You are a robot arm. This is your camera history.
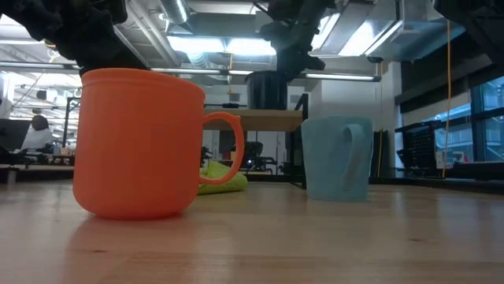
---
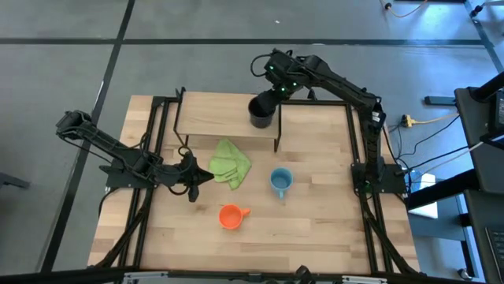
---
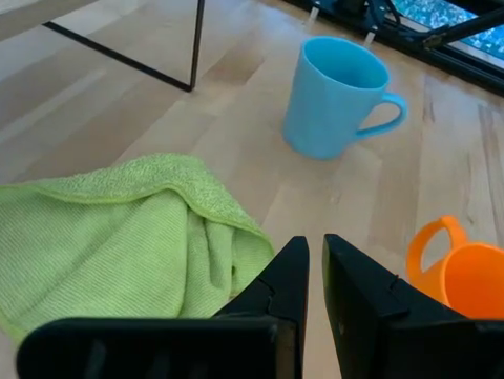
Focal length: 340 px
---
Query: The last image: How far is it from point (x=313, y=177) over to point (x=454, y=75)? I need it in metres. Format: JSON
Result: {"answer_m": 0.430}
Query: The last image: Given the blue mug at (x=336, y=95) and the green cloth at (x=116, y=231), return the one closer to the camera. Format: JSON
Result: {"answer": "green cloth"}
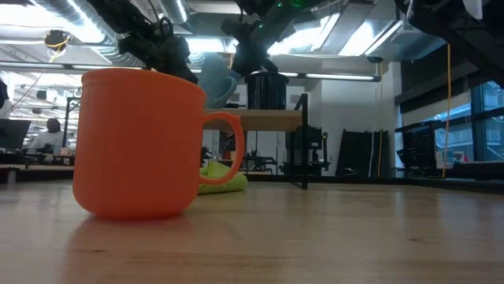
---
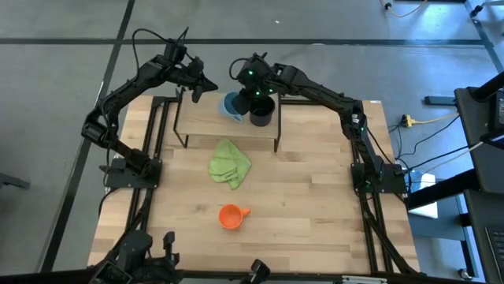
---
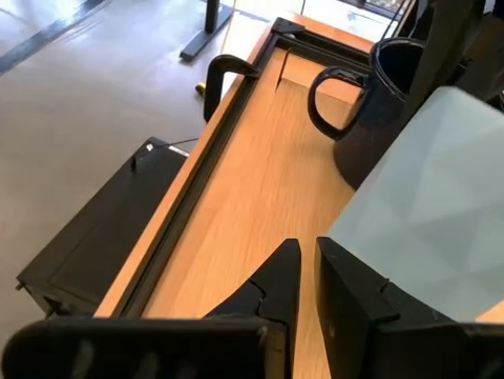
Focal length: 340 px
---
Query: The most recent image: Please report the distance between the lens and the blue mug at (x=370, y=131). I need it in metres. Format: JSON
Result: {"answer_m": 0.228}
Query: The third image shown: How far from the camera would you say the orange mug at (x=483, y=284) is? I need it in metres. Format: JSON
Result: {"answer_m": 0.219}
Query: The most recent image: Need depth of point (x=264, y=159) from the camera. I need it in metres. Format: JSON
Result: {"answer_m": 0.265}
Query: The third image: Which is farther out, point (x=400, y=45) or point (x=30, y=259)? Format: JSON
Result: {"answer": "point (x=400, y=45)"}
